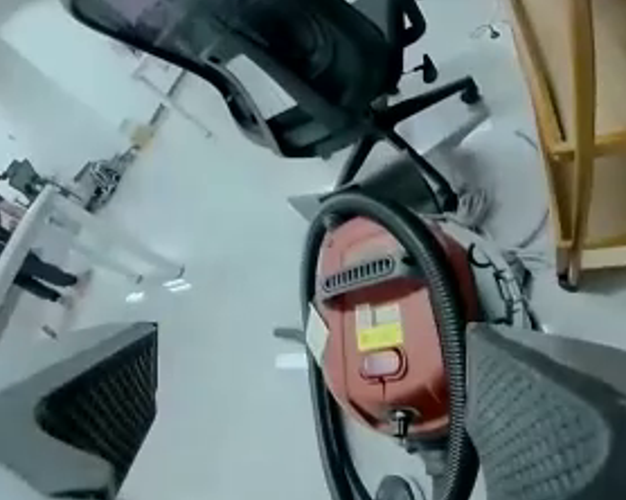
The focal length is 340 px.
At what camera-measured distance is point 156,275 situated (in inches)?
75.03

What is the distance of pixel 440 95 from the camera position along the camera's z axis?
94.5cm

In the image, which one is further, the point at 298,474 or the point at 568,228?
the point at 298,474

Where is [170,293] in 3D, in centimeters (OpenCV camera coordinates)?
(-72.3, 24.3, 170.6)

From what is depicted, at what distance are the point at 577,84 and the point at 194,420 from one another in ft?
4.538

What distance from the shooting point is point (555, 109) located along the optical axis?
344 millimetres

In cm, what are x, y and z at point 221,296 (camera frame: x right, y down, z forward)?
(-37.5, 19.8, 142.4)

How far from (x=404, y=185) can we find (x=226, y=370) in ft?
3.103

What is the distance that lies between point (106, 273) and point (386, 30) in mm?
2648

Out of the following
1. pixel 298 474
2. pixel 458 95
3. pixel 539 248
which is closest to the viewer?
pixel 539 248

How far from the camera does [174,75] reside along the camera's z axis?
455.9cm

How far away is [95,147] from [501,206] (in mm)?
4795

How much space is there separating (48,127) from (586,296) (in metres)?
5.341

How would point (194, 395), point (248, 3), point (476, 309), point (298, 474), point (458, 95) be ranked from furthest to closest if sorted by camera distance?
point (194, 395) > point (458, 95) > point (298, 474) > point (248, 3) > point (476, 309)

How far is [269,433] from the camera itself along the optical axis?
0.983 meters

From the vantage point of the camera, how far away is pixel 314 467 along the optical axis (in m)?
0.854

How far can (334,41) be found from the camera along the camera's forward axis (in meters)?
0.593

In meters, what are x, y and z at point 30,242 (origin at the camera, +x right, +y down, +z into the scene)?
(-1.132, 0.027, 1.162)

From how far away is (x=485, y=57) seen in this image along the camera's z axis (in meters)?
1.013

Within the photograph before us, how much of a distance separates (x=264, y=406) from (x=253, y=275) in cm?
49.8

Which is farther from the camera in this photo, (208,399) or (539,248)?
(208,399)

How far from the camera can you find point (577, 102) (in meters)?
0.229

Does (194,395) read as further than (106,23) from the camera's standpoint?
Yes
